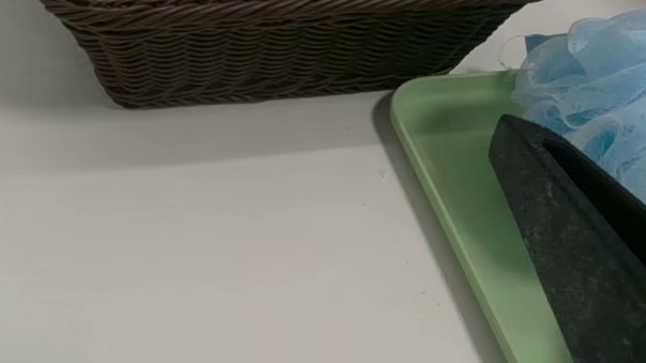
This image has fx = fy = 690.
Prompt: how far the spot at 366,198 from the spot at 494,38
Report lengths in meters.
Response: 0.191 m

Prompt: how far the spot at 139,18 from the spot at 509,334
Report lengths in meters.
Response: 0.231 m

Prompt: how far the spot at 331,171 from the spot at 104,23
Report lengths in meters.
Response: 0.158 m

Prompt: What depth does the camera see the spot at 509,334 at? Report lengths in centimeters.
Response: 34.6 cm

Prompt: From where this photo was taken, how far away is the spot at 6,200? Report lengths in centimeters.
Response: 36.1 cm

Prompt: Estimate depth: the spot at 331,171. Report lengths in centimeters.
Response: 41.4 cm

